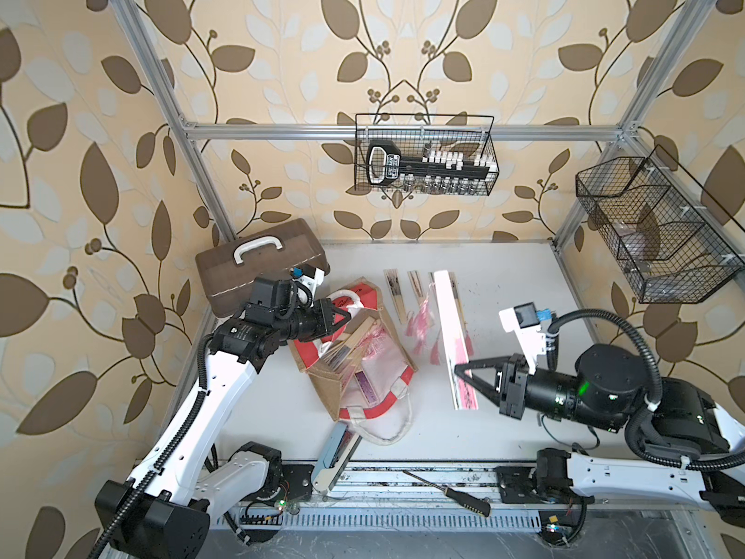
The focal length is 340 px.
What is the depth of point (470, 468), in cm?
77.8
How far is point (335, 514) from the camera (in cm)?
72.0
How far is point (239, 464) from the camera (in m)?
0.598
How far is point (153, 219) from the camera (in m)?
0.845
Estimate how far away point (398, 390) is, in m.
0.769
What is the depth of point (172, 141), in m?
0.926
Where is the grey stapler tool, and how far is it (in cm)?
(342, 445), 77.9 cm
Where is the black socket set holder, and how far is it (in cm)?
(385, 165), 85.4 cm
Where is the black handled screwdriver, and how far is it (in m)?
(475, 504), 0.710 m
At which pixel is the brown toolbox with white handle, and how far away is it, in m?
(231, 269), 0.895 m
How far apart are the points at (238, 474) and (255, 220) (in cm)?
84.1
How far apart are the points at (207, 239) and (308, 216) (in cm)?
33.6
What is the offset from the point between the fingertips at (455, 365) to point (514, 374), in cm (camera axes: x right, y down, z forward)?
5.3, -1.2, -8.8
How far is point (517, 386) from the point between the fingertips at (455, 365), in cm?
10.7
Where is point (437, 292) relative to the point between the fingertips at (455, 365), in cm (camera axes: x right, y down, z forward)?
-2.6, -11.1, 0.7
